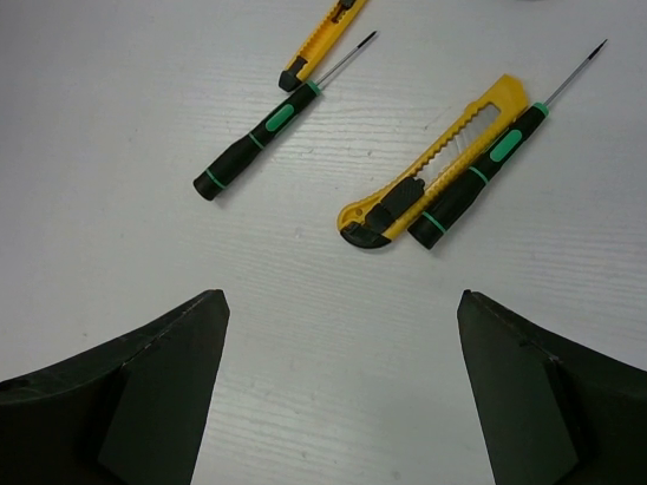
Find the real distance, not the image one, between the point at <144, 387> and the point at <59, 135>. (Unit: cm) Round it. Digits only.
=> 32
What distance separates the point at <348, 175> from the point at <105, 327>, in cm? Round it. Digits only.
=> 19
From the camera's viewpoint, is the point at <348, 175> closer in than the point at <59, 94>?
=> Yes.
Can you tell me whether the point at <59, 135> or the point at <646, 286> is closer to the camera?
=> point at <646, 286>
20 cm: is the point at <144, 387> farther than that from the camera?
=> No.
